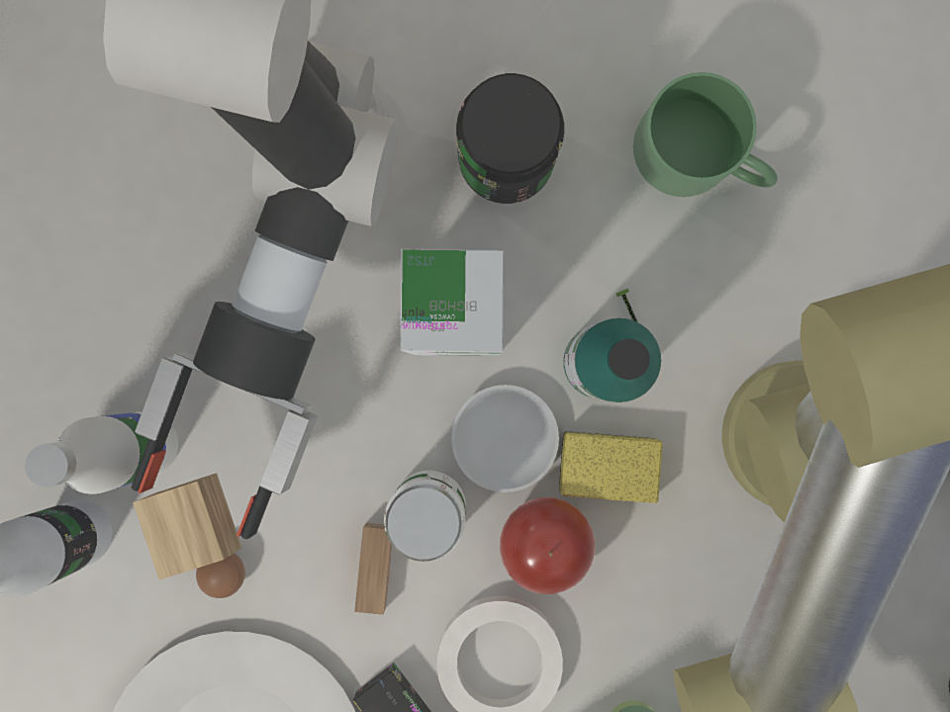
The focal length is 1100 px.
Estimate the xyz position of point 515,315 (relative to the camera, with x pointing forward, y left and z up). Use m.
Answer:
(1.004, -0.036, 0.036)

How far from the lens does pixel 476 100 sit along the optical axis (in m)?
0.87

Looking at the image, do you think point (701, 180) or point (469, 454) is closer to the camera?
point (701, 180)

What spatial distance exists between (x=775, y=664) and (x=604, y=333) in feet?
0.88

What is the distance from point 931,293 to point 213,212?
0.63m

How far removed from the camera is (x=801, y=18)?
1008mm

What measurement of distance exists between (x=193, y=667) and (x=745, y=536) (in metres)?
0.51

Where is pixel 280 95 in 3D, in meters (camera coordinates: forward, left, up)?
(0.617, 0.109, 0.146)

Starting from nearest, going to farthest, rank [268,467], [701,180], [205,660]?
[268,467] → [701,180] → [205,660]

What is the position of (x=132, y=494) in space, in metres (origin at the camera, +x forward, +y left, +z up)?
(1.001, 0.311, -0.126)

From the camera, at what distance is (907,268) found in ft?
3.29

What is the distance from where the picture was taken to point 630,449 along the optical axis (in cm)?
96.8

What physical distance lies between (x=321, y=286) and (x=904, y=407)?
1.796 feet

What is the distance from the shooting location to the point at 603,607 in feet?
3.28

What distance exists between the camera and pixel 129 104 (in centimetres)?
100.7

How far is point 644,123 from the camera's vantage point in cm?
94.0

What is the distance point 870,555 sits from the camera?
70.2cm

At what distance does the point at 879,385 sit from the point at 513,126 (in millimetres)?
375

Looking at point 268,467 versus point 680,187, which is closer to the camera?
point 268,467

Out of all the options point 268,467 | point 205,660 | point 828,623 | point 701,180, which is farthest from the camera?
point 205,660

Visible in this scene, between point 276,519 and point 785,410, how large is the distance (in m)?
0.46

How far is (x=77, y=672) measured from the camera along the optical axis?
999 mm

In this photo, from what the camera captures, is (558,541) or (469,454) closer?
(558,541)
